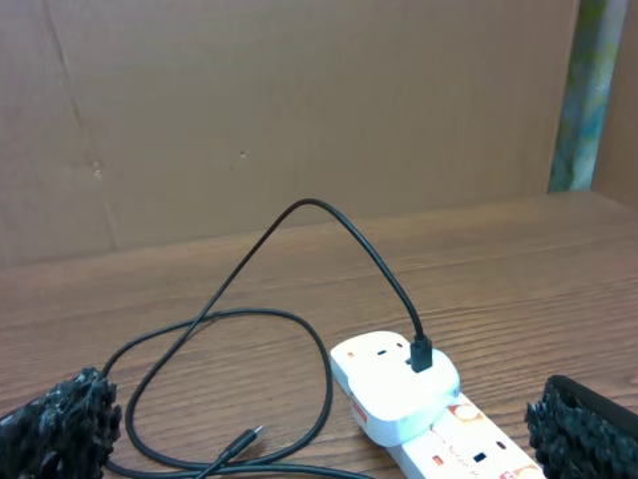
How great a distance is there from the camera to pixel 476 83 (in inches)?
24.00

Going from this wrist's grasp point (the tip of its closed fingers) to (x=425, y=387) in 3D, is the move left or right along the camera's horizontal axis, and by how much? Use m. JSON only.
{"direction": "right", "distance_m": 0.064}

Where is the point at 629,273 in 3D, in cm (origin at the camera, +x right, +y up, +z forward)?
(34.7, -3.8, 46.7)

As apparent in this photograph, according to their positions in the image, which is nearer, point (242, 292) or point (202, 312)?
point (202, 312)

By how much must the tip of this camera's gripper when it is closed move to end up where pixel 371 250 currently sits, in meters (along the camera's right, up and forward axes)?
(0.031, 0.027, 0.178)

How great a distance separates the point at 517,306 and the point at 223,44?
46.1 cm

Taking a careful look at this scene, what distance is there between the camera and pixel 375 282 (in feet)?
1.605

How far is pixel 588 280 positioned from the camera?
1.517 feet

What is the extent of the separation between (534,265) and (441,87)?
11.02 inches

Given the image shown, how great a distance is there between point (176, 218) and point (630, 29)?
0.702m

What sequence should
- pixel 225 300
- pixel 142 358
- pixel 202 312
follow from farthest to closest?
pixel 225 300 > pixel 202 312 > pixel 142 358

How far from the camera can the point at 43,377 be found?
389mm

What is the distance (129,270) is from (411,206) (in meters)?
0.414

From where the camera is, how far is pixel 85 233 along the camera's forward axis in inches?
23.94

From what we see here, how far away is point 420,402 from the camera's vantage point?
264 mm

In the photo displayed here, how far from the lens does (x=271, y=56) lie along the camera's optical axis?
0.555 m

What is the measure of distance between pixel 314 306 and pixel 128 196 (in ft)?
1.049

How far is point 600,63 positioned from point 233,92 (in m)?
0.543

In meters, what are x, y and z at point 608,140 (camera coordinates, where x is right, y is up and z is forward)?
(0.453, 0.155, 0.656)

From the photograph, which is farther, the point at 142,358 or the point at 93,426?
the point at 142,358

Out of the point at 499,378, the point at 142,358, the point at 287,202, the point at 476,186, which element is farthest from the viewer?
the point at 476,186

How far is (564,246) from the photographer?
0.535 metres

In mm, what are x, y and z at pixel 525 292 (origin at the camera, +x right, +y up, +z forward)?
(220, -56, 450)

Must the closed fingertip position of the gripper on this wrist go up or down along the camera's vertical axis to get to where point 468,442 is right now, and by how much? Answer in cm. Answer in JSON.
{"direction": "down", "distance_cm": 8.9}

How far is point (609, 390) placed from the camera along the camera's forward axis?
323 millimetres

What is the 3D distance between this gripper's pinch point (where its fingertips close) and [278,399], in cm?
26.6

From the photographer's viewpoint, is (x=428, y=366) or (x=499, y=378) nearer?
(x=428, y=366)
